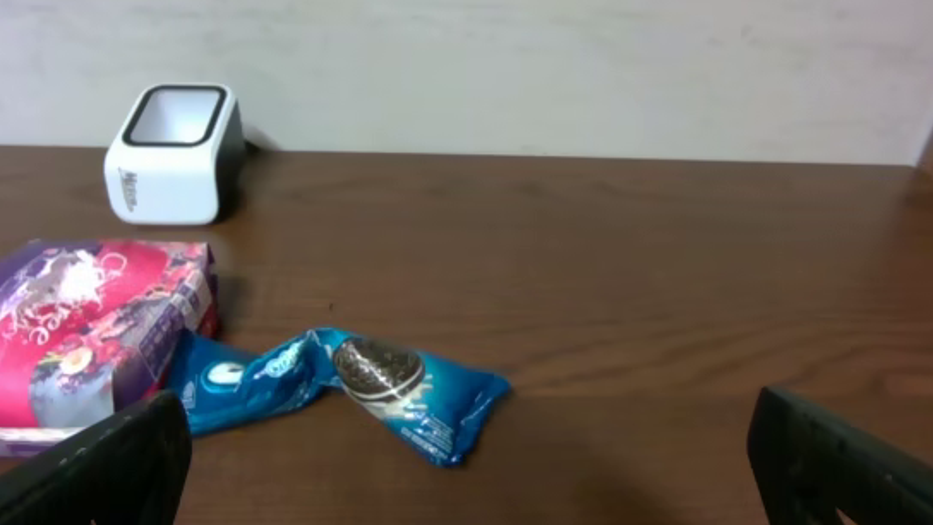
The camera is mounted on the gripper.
1. If the white scanner rolls and bumps the Oreo pack, does the Oreo pack get pushed right or left as the camera sees it?
Right
2. Seen from the reverse side of a transparent slide of this photo, which side of the Oreo pack is the white scanner on: right or left?
Right
